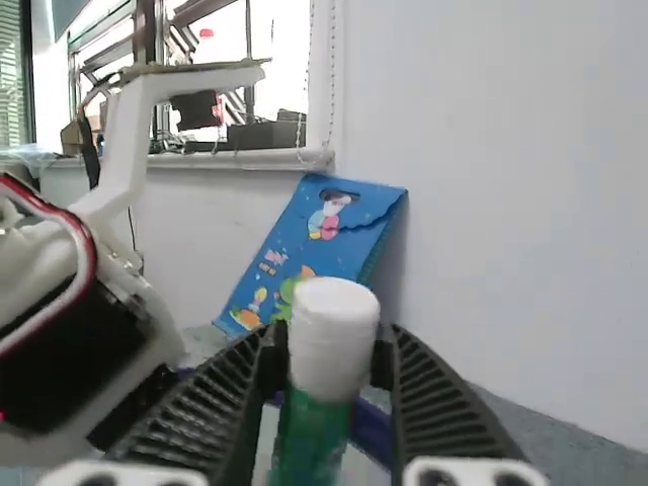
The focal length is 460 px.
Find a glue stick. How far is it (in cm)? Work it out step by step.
Location: (322, 379)
Endpoints: (289, 379), (358, 391)
Size in the image = √((358 − 289)² + (391 − 379)²) = 70 px
Real size ≈ 1.7 cm
Depth = focal length × real size ÷ size in the image = 460 × 1.7 ÷ 70 = 11.2 cm
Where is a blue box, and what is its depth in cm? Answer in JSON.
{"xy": [331, 230], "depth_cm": 59.6}
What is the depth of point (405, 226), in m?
0.564
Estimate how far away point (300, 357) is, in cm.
11.0
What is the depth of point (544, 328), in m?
0.452
